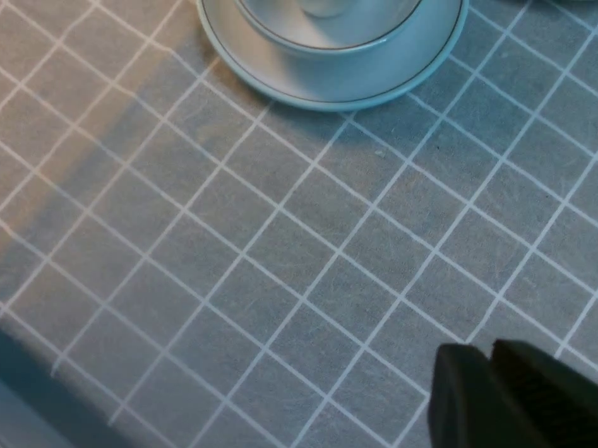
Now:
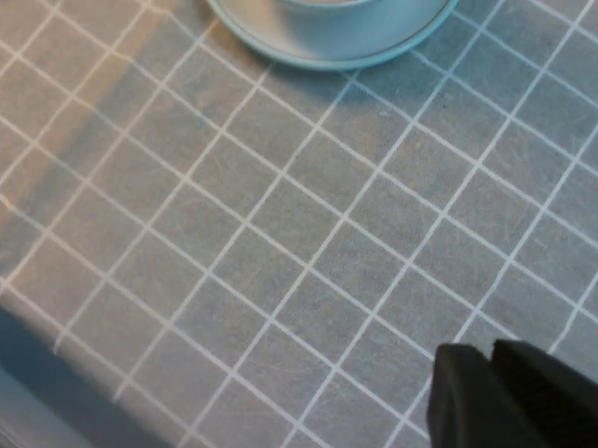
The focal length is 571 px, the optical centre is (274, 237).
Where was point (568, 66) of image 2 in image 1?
[558, 111]
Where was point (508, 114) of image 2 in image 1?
[500, 156]
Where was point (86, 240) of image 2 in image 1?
[86, 267]
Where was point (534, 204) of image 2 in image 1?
[524, 244]
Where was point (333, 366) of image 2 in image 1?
[324, 396]
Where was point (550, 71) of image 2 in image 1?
[541, 116]
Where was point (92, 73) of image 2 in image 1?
[96, 104]
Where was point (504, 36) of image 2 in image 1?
[498, 81]
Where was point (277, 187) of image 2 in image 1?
[274, 221]
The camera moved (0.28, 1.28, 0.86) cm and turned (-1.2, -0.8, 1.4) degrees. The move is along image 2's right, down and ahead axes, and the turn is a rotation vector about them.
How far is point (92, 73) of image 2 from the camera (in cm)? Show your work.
Same point in image 1: (96, 104)
Lens distortion: small
Corrected for the turn = (96, 104) rotated by (1.2, 0.8, -1.4) degrees = (101, 96)
Disparity in y = 96 - 73 = 23 px
Pixels from centre = 96 - 237 = -141 px
Depth = (focal length * move down - pixels from centre * move ahead) / disparity = (571 * 1.28 - (-141) * 0.86) / 23 = (730.88 - (-121.26)) / 23 = 852.14 / 23 = 37.0 cm
